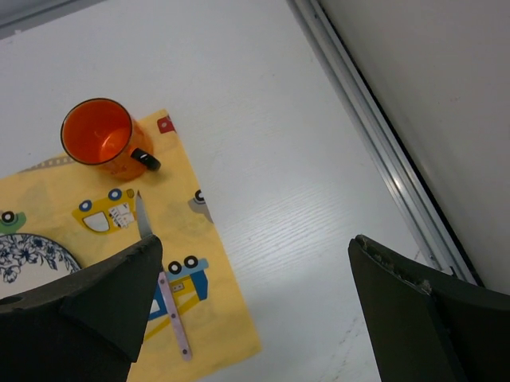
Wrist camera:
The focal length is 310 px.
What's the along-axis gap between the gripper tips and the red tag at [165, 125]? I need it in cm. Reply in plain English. About 29.9 cm.
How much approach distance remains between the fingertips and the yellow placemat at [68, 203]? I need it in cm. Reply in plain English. Roughly 20.1 cm ahead of the tips.
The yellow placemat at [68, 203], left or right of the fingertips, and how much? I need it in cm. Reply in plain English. About 26.4 cm left, I think.
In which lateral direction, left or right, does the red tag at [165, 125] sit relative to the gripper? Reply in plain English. Left, judging by the image.
